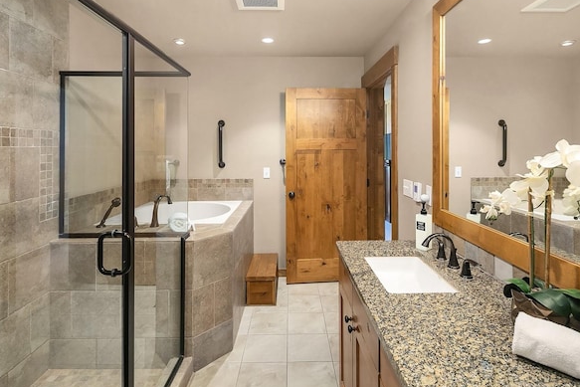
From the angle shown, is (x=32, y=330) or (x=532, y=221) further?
(x=32, y=330)

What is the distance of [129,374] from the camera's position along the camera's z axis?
1.65 metres

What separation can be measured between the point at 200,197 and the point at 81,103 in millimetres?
2087

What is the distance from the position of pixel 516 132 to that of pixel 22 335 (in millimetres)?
2540

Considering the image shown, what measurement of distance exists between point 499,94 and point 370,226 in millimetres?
2723

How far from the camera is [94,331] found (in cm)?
194

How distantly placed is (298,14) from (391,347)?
2.73 m

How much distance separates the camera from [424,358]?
2.74 ft

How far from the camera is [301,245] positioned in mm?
3891

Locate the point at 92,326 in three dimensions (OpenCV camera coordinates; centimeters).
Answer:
(-113, 76, 195)

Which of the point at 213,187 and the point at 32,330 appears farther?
the point at 213,187

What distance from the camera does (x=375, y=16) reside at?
2.88 metres

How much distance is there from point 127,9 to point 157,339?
2.52m

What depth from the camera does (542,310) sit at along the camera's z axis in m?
0.87

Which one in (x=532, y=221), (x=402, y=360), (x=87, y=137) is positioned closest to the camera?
(x=402, y=360)

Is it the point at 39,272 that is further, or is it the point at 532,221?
the point at 39,272

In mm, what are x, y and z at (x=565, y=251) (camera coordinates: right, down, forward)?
(854, 179, 1043)

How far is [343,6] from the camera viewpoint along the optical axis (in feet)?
8.87

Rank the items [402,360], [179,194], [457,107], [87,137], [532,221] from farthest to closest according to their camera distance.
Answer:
[179,194] > [87,137] > [457,107] > [532,221] > [402,360]

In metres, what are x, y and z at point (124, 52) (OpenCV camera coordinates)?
(-0.82, -0.70, 1.73)

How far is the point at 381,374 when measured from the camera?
1035 millimetres

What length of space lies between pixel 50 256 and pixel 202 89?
2.68 metres

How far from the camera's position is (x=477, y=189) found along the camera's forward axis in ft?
5.19
